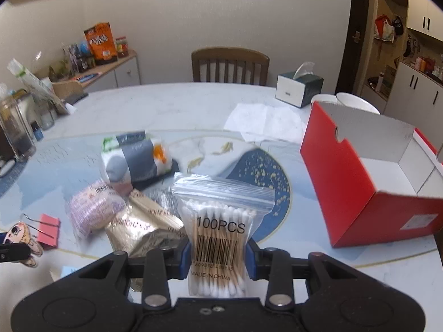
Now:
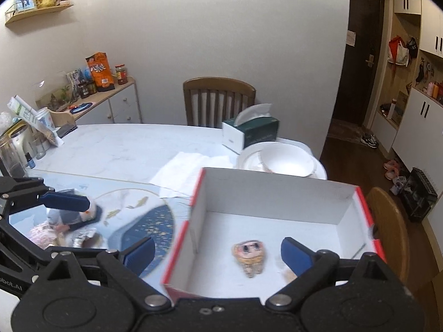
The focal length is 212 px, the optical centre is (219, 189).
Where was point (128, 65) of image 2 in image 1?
[129, 38]
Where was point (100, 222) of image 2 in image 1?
[182, 173]
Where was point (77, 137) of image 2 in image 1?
[93, 102]
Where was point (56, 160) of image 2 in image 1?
[74, 125]
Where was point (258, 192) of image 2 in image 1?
[353, 129]
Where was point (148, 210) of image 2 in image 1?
[241, 154]
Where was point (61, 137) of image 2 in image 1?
[72, 105]
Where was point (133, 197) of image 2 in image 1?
[213, 144]
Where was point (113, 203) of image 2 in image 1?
[189, 153]
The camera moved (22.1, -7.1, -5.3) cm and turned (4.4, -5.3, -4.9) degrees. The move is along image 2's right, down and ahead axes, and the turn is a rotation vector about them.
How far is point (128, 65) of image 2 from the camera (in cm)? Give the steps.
Same point in image 1: (129, 38)
Lens distortion: too large to triangulate
Estimated depth ≈ 112.2 cm
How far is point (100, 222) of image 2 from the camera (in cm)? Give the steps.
Same point in image 1: (182, 173)
Lens distortion: too large to triangulate
Estimated depth ≈ 38.8 cm
